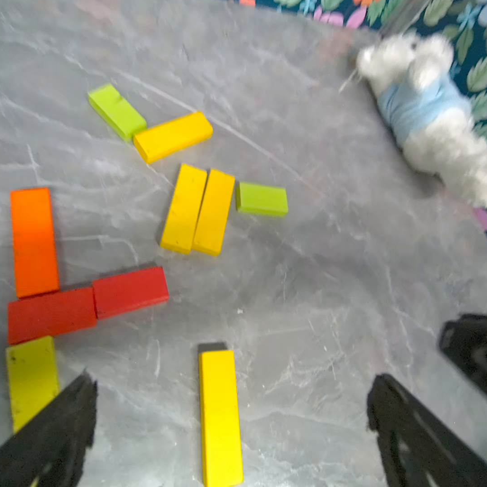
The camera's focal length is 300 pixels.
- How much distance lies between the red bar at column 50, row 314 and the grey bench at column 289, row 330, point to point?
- 21.7 cm or so.
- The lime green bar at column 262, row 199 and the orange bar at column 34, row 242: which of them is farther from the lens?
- That would be the lime green bar.
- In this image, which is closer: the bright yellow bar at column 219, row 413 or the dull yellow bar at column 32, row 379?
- The dull yellow bar is nearer.
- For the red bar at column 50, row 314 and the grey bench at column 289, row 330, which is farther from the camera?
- That would be the grey bench.
